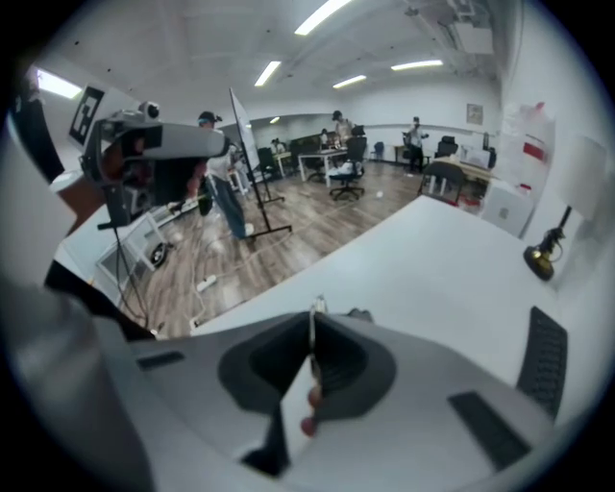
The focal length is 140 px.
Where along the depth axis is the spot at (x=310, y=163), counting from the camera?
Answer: 367 cm
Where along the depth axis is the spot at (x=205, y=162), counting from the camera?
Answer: 12 cm
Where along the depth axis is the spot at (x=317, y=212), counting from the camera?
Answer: 223 cm
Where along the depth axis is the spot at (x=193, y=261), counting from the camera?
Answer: 165 cm
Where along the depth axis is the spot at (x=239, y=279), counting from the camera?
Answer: 133 cm
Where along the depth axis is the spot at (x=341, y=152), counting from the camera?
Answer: 273 cm
